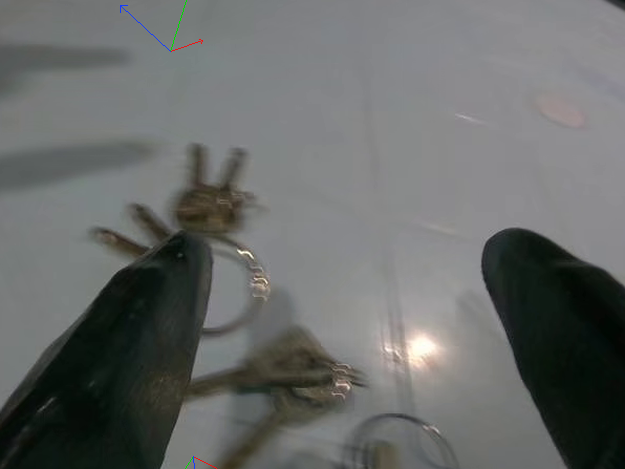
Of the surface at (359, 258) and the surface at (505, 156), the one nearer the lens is the surface at (359, 258).
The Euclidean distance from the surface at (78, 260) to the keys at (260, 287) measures 6.4 centimeters.
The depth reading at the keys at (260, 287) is 15.9 centimeters.
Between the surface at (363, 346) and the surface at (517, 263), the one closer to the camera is the surface at (517, 263).
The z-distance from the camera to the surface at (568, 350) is 7.2 centimeters.
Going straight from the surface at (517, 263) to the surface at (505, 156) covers 18.5 centimeters.
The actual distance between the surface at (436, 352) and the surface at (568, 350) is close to 9.1 centimeters.
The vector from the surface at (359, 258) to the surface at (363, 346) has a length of 3.9 centimeters.
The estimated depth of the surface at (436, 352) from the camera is 16.0 centimeters.
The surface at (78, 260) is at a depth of 15.0 centimeters.
